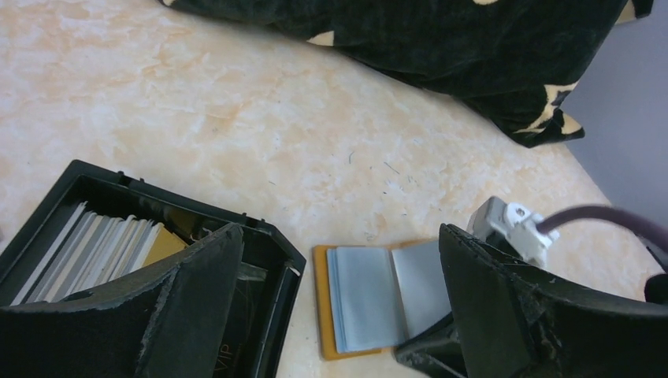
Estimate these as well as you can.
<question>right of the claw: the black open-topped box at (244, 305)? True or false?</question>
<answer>false</answer>
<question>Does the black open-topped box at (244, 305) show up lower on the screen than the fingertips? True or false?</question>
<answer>true</answer>
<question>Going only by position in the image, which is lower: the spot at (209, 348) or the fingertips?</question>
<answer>the spot at (209, 348)</answer>
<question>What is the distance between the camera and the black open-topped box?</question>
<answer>291 millimetres</answer>
